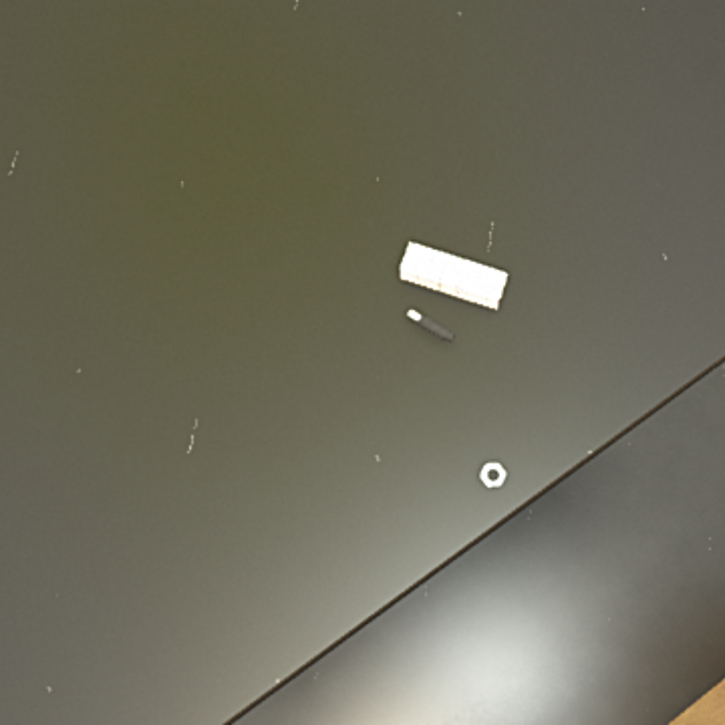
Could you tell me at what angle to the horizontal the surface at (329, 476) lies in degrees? 0°
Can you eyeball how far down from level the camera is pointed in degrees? 73°
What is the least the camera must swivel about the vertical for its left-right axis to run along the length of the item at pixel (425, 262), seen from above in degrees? 20°
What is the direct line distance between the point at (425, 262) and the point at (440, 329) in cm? 5 centimeters
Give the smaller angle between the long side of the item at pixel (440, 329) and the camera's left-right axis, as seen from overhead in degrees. 33°
